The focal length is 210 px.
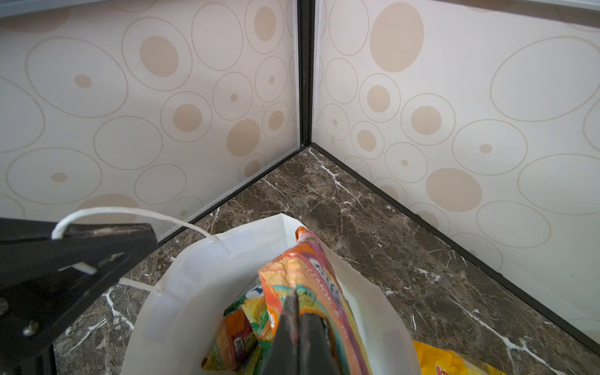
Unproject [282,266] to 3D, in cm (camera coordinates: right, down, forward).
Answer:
(-0.8, 3.4, 9.6)

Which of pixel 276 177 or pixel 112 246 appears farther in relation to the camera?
pixel 276 177

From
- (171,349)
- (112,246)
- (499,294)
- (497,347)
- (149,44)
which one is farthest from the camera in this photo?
(499,294)

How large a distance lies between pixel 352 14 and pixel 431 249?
1.656 ft

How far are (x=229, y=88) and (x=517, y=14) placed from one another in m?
0.485

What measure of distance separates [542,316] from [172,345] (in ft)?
2.044

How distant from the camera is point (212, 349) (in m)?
0.268

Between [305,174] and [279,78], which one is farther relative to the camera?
[305,174]

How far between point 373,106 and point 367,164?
160mm

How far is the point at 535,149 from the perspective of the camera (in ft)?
1.074

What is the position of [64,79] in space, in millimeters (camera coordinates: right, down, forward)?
(-334, -141, 297)

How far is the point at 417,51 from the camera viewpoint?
376mm

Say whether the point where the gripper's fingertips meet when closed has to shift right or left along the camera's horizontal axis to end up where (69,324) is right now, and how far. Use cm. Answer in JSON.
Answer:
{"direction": "left", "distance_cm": 13.4}

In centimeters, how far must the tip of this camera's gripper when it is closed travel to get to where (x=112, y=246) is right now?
11.3

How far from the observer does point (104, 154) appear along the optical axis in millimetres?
376

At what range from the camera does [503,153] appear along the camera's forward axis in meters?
0.361

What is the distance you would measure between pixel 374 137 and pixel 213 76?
400 millimetres

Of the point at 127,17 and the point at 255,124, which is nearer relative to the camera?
the point at 127,17

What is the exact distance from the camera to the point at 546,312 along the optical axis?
1.362 feet

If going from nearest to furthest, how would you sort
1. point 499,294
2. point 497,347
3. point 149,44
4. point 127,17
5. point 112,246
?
1. point 112,246
2. point 127,17
3. point 149,44
4. point 497,347
5. point 499,294

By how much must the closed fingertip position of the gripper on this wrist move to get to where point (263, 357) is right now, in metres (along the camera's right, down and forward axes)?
(-0.049, 0.170, 0.192)

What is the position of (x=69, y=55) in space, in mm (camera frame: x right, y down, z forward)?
(-317, -168, 289)

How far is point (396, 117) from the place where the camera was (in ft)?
1.543

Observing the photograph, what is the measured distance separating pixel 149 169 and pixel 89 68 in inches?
7.40

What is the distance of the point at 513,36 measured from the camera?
0.932ft

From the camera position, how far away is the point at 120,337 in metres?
0.388

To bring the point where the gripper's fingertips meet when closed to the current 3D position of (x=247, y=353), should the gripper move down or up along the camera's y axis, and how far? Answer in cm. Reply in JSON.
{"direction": "down", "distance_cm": 17.4}
